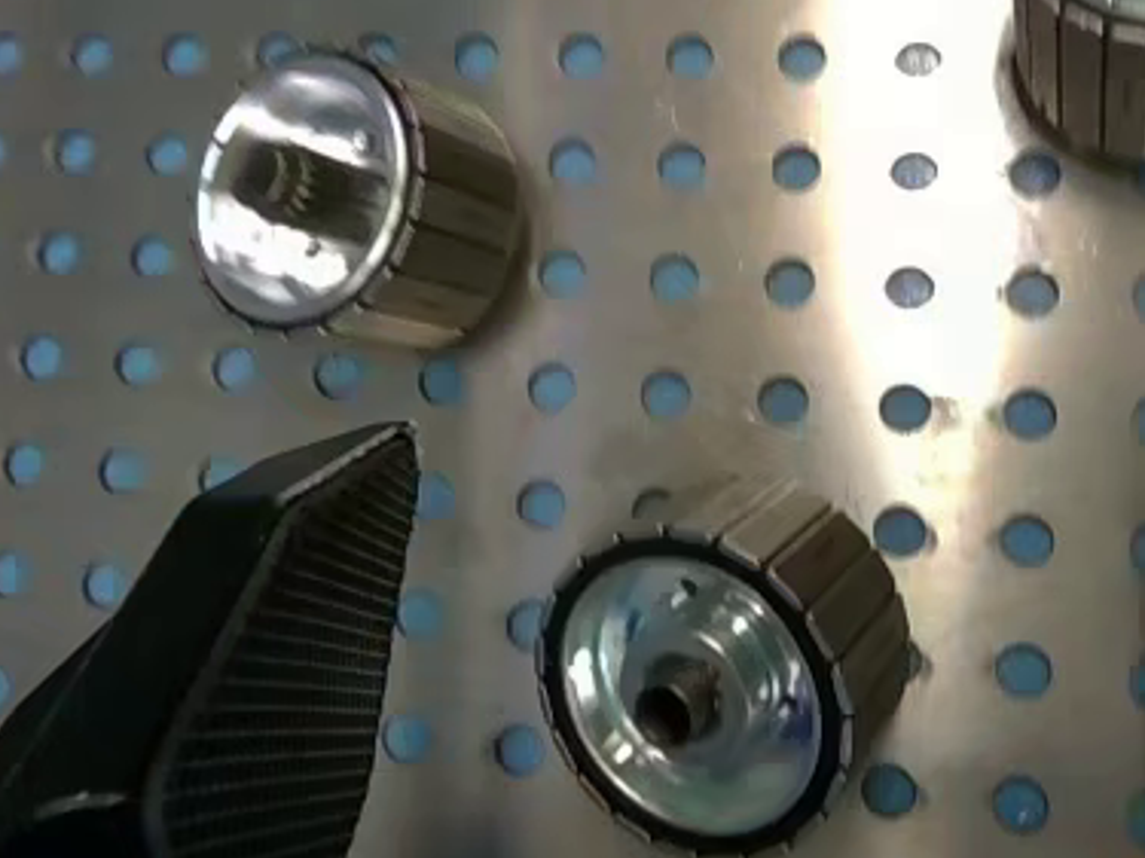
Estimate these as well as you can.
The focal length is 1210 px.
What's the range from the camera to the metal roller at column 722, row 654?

116 millimeters

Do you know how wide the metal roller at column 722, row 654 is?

38 millimeters

